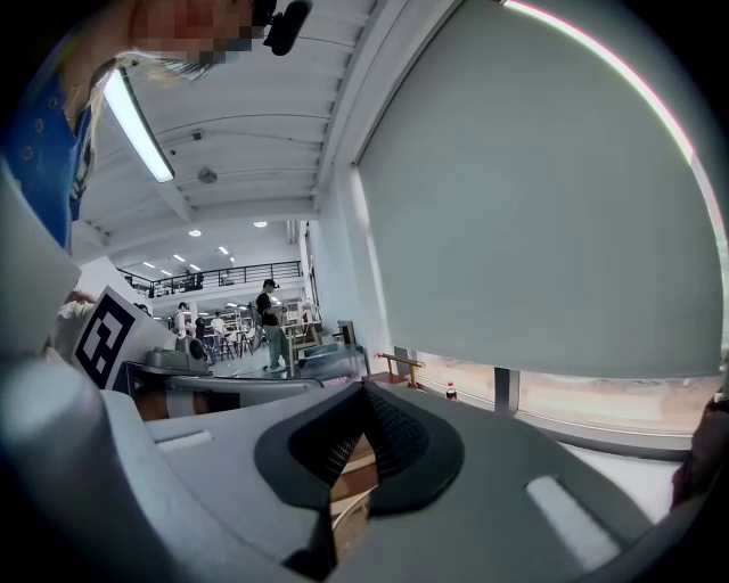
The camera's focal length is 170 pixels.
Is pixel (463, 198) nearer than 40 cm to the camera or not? No
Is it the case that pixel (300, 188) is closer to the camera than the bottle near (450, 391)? No
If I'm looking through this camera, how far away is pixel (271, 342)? 258.3 cm
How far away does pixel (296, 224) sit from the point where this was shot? 374.6 cm
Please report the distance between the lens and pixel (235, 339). 350.6 cm
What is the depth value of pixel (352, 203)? 151.1 cm
